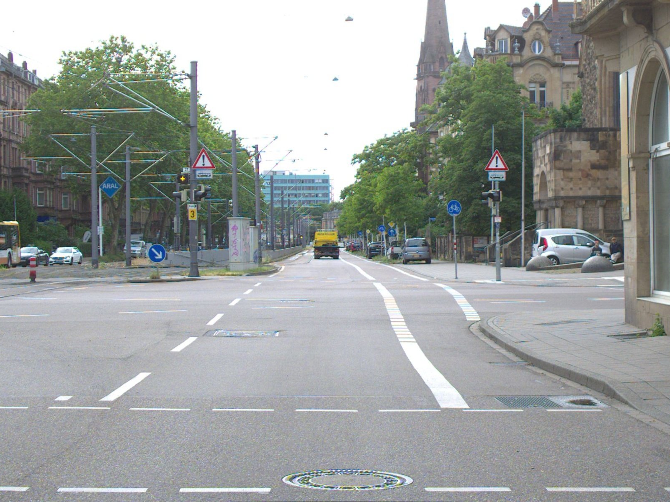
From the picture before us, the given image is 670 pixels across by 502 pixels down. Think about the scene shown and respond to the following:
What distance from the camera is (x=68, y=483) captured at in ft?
27.9

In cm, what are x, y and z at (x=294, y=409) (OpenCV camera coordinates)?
(-35, 136, 1237)

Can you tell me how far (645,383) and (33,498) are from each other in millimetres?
7275

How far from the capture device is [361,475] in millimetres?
8938

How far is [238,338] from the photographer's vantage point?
71.0ft

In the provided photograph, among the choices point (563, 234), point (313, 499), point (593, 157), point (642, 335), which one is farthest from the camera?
point (593, 157)

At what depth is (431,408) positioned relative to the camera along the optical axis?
1264 cm

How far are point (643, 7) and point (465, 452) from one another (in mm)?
11331

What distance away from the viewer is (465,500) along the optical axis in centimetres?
798

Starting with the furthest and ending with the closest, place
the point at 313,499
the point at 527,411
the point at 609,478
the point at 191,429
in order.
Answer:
the point at 527,411 > the point at 191,429 > the point at 609,478 > the point at 313,499

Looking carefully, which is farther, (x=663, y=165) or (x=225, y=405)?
(x=663, y=165)

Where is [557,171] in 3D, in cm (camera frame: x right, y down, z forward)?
(1179, -419, 7612)

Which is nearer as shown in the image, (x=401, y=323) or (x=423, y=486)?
(x=423, y=486)

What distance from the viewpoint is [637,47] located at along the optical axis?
21630 mm

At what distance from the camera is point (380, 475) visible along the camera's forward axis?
886 cm

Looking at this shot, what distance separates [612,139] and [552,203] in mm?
6314

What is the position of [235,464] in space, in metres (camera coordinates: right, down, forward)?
(-0.65, 1.38, 9.35)

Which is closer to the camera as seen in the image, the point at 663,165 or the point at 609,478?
the point at 609,478

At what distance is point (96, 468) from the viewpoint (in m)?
9.13

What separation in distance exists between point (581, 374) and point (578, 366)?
91 cm

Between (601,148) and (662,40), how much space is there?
173ft

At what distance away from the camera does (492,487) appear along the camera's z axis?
8452 mm

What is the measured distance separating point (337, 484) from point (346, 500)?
0.68m
